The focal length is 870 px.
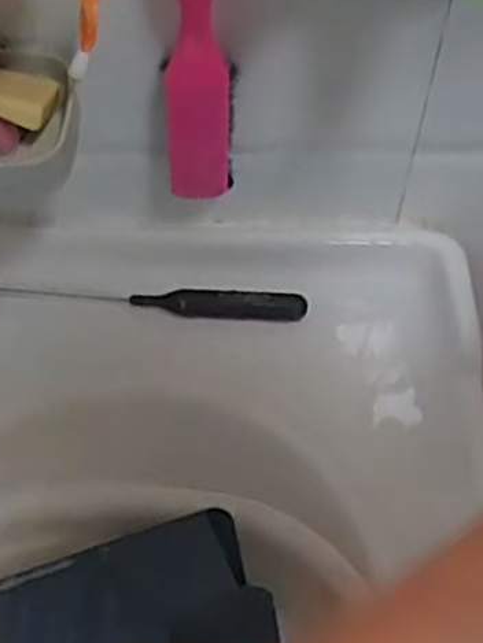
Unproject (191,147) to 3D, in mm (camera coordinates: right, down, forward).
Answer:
(-32, -109, 538)

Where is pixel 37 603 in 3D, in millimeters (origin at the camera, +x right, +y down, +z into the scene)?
(-101, 139, 427)

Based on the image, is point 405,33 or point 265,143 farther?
point 265,143

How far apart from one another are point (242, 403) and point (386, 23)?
0.259 metres

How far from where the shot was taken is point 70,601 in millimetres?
425

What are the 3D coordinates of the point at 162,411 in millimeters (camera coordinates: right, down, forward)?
(-54, 61, 585)

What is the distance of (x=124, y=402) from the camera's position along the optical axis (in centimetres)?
58.7

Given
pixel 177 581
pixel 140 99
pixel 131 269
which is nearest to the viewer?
pixel 177 581

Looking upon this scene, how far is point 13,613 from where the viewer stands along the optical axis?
42.5 centimetres

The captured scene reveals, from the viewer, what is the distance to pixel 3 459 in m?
0.562

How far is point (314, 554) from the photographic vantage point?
1.667 feet

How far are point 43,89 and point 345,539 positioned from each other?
31.5cm

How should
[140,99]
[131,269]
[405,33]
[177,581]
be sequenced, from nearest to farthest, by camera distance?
[177,581], [405,33], [140,99], [131,269]

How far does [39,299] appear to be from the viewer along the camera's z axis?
2.023 ft

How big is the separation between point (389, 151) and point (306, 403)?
0.590 feet

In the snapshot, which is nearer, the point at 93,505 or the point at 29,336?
the point at 93,505

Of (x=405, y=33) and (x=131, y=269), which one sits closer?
(x=405, y=33)

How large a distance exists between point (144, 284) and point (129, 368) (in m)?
0.063

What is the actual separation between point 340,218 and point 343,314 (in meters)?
0.072

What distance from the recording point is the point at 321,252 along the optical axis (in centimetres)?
63.3

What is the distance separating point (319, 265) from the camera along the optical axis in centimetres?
63.1

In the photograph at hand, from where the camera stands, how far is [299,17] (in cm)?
47.2

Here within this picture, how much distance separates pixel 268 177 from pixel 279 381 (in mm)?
141
